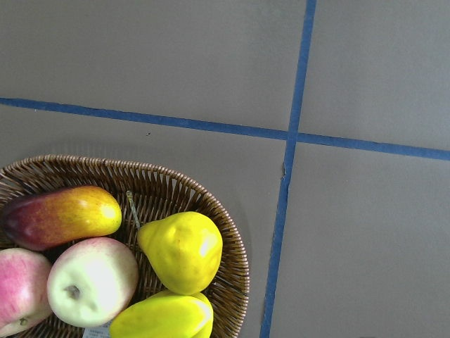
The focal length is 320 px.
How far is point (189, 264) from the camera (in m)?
0.274
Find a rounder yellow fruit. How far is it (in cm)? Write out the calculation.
Pixel: (181, 244)
Edge pixels: (166, 217), (207, 285)
Apparent size = sqrt((207 - 166)^2 + (285 - 217)^2) = 79 px
Physical size ≈ 7.2 cm
Distance = focal length * physical size / apparent size = 320 * 7.2 / 79 = 29.2 cm
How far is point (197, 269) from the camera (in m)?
0.278
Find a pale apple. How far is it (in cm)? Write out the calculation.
Pixel: (93, 278)
Edge pixels: (54, 263), (129, 300)
Apparent size = sqrt((129 - 54)^2 + (300 - 263)^2) = 84 px
Physical size ≈ 7.7 cm
Distance = focal length * physical size / apparent size = 320 * 7.7 / 84 = 29.3 cm
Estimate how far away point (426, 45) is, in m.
0.341
